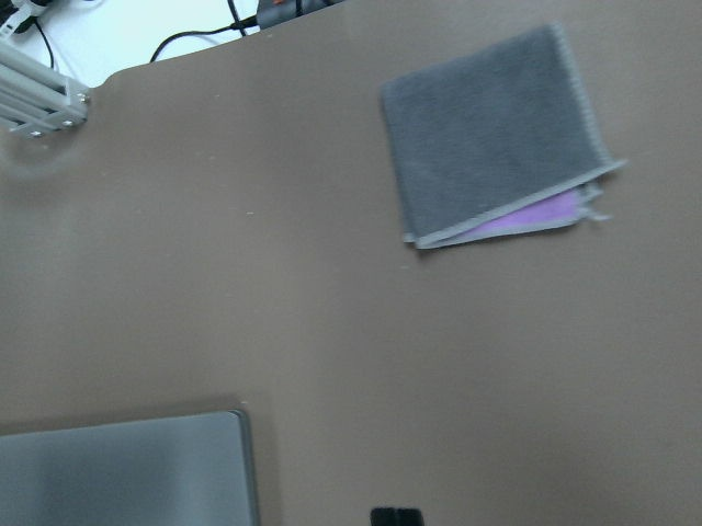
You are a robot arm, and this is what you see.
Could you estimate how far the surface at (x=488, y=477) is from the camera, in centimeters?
About 32.7 cm from the camera.
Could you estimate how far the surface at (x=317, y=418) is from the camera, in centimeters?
Depth: 36.2 cm.
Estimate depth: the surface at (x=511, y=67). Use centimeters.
I'd say 33.9 cm.
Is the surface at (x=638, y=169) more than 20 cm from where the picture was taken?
Yep
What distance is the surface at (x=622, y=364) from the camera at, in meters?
Depth: 0.311 m.
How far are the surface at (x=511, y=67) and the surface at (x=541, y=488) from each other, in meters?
About 0.274 m apart.
